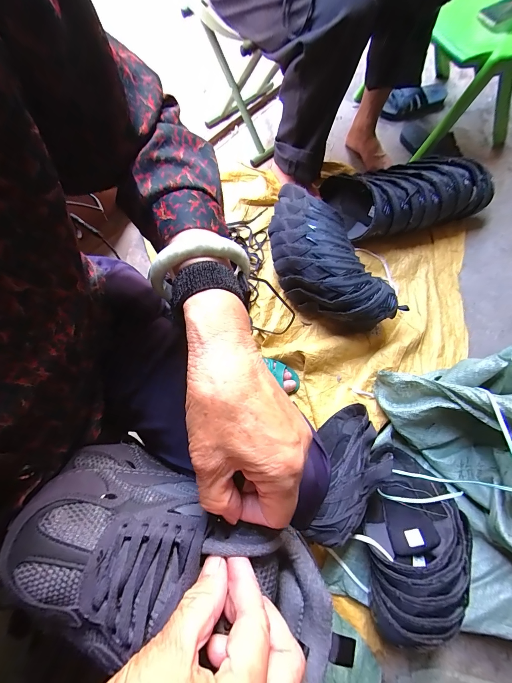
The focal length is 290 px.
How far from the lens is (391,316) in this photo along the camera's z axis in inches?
26.45

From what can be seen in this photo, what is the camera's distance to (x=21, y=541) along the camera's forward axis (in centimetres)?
19.7

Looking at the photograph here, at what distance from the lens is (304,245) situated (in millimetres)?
686

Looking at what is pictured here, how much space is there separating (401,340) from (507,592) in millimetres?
519

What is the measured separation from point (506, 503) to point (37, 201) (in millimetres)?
836

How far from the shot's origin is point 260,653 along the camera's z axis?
14.1cm

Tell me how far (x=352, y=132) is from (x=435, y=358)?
718 millimetres

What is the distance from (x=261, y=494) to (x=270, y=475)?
0.021m

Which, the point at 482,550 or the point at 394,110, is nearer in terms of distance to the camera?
the point at 482,550

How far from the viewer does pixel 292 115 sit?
63.0cm

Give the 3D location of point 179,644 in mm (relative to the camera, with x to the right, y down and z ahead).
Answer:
(-37, 149, 143)

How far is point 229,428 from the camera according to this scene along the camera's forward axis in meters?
0.166

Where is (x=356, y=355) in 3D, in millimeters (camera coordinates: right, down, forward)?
(257, 35, 741)

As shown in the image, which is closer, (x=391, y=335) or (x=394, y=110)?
(x=391, y=335)

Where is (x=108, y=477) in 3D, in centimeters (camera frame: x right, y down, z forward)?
(-12.5, 11.5, 24.5)

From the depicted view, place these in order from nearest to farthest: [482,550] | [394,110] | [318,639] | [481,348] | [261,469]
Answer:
[261,469] → [318,639] → [482,550] → [481,348] → [394,110]

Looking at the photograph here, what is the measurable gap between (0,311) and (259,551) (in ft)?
0.729

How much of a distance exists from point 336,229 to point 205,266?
1.917ft

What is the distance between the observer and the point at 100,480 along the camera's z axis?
241 mm

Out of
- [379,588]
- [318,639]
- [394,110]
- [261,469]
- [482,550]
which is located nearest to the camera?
[261,469]

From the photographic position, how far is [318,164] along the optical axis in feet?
2.525

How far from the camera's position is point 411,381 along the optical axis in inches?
23.69

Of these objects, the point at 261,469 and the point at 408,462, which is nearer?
the point at 261,469
